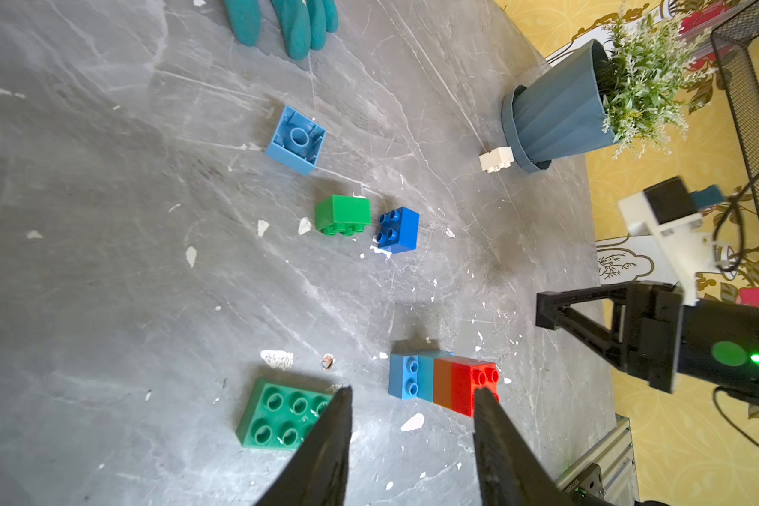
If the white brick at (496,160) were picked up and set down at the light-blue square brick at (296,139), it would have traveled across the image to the left.
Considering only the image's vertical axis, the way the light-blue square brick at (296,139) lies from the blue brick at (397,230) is up.
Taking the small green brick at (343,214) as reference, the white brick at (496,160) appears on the right side in the photo.
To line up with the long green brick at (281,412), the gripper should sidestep left.
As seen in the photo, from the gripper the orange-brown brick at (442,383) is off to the right.
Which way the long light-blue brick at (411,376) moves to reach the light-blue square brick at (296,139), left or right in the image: left.
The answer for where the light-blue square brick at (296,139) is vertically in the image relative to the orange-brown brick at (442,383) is up.
